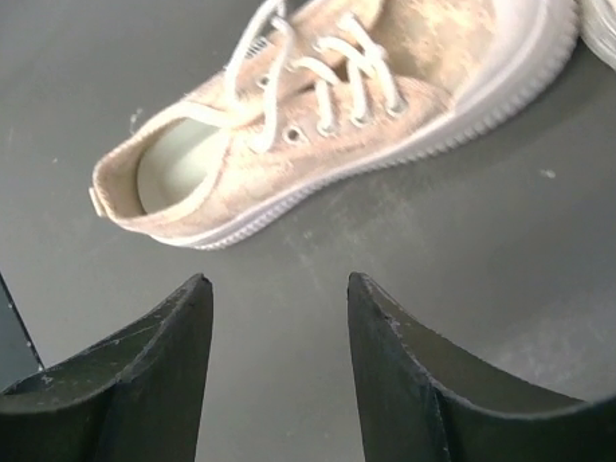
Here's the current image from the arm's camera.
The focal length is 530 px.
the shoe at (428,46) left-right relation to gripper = right
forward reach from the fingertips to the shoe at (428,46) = 5.3 in
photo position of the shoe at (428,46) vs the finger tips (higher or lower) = higher
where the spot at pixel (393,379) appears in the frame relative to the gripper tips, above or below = below
